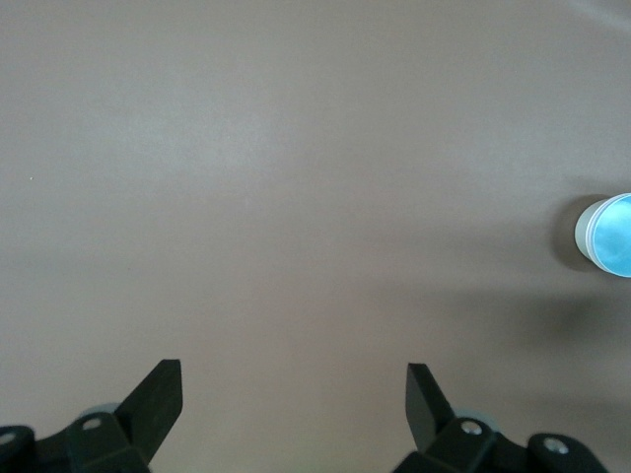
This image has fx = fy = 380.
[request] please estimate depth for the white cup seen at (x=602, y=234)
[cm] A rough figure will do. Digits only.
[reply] 54
